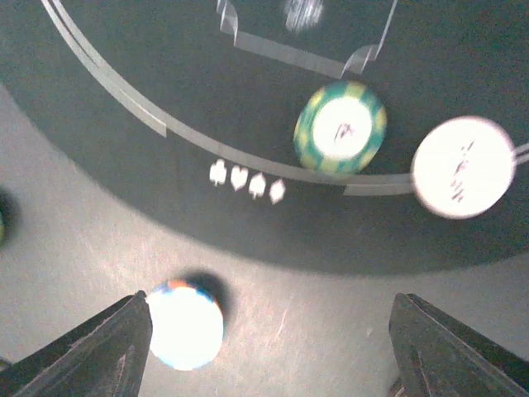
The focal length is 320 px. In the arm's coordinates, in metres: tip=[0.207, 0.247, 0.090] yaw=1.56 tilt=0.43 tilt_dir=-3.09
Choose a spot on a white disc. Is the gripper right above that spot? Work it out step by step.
White disc: pixel (463, 168)
Where the gripper would land: (273, 259)
Gap right in the picture ≈ 0.094 m
Gap up in the picture ≈ 0.047 m
Picture right, in the arm's axes = (cos(yaw), sin(yaw)) = (cos(1.56), sin(1.56)) = (0.011, 1.000)
Picture up, in the arm's axes = (-sin(yaw), cos(yaw)) = (-1.000, 0.011)
Move = gap right × picture right + gap up × picture up = 0.094 × (0.011, 1.000) + 0.047 × (-1.000, 0.011) = (-0.046, 0.095) m
Target = tip + move = (0.207, 0.247) + (-0.046, 0.095) = (0.161, 0.342) m
Length of the move = √((-0.046)² + 0.095²) = 0.106 m
Lined up (within 0.02 m)? 0.106 ≥ 0.02, so no
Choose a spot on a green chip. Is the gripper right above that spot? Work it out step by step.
Green chip: pixel (339, 127)
Where the gripper would land: (273, 259)
Gap right in the picture ≈ 0.031 m
Gap up in the picture ≈ 0.065 m
Picture right, in the arm's axes = (cos(yaw), sin(yaw)) = (cos(1.56), sin(1.56)) = (0.011, 1.000)
Picture up, in the arm's axes = (-sin(yaw), cos(yaw)) = (-1.000, 0.011)
Move = gap right × picture right + gap up × picture up = 0.031 × (0.011, 1.000) + 0.065 × (-1.000, 0.011) = (-0.065, 0.032) m
Target = tip + move = (0.207, 0.247) + (-0.065, 0.032) = (0.142, 0.279) m
Length of the move = √((-0.065)² + 0.032²) = 0.072 m
Lined up (within 0.02 m)? 0.072 ≥ 0.02, so no
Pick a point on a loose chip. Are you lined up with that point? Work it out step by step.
Loose chip: pixel (186, 325)
Where the gripper would land: (273, 259)
Gap right in the picture ≈ -0.044 m
Gap up in the picture ≈ -0.031 m
Picture right, in the arm's axes = (cos(yaw), sin(yaw)) = (cos(1.56), sin(1.56)) = (0.011, 1.000)
Picture up, in the arm's axes = (-sin(yaw), cos(yaw)) = (-1.000, 0.011)
Move = gap right × picture right + gap up × picture up = -0.044 × (0.011, 1.000) + (-0.031) × (-1.000, 0.011) = (0.031, -0.044) m
Target = tip + move = (0.207, 0.247) + (0.031, -0.044) = (0.238, 0.203) m
Length of the move = √(0.031² + (-0.044)²) = 0.054 m
Lined up (within 0.02 m)? 0.054 ≥ 0.02, so no
